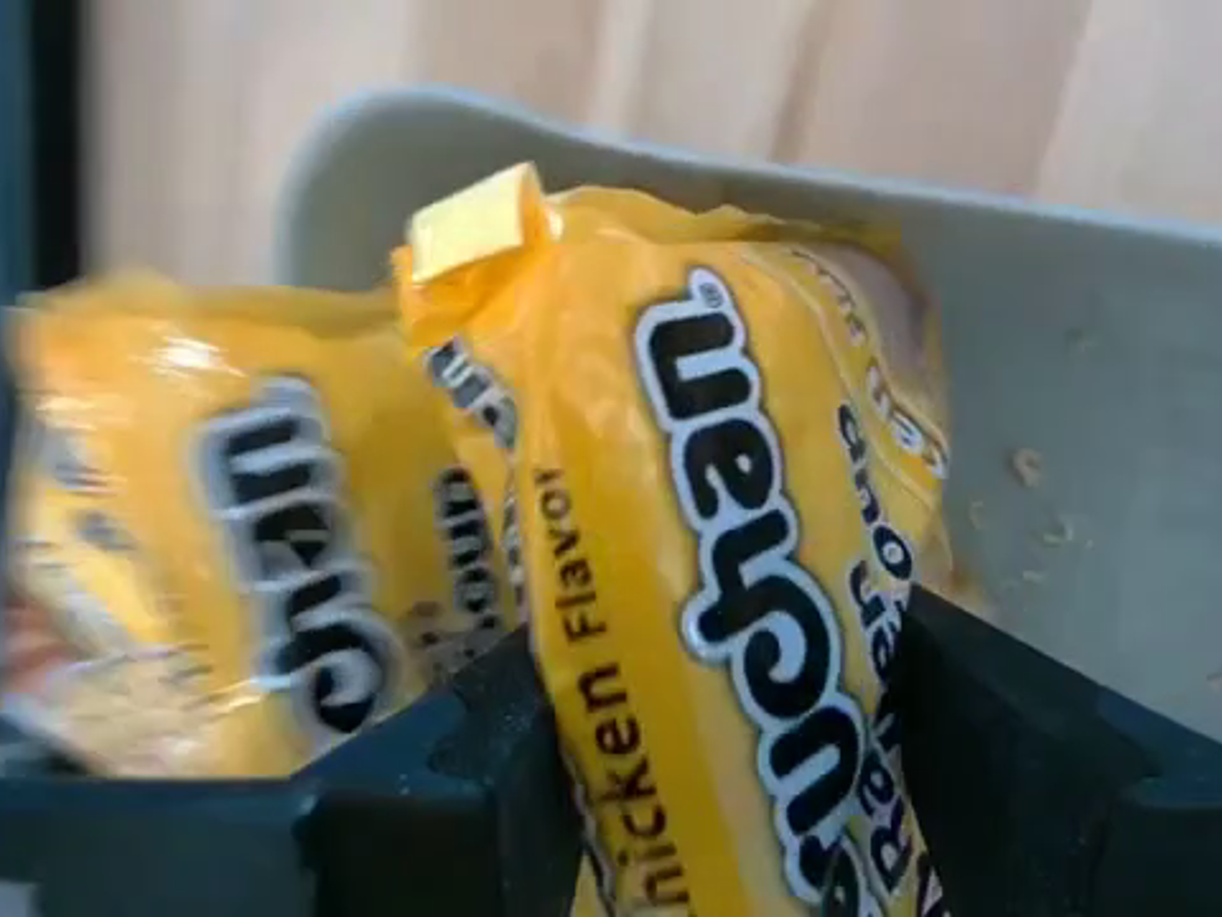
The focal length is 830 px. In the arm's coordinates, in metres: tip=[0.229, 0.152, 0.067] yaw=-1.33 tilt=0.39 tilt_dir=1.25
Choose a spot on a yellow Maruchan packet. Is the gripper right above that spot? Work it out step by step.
Yellow Maruchan packet: at (709, 513)
Going straight down, the gripper lands at: (740, 610)
Error right in the image ~ 0.004 m
Error up in the image ~ 0.020 m
Image right, in the arm's axes = (cos(yaw), sin(yaw)) = (cos(-1.33), sin(-1.33)) = (0.238, -0.971)
Image up, in the arm's axes = (-sin(yaw), cos(yaw)) = (0.971, 0.238)
Move = error right * image right + error up * image up = 0.004 * (0.238, -0.971) + 0.020 * (0.971, 0.238) = (0.020, 0.001) m
Target = tip + move = (0.229, 0.152) + (0.020, 0.001) = (0.249, 0.153) m
Length of the move = sqrt(0.020**2 + 0.001**2) = 0.02002 m
Lined up (within 0.02 m)? 0.02002 >= 0.02, so no
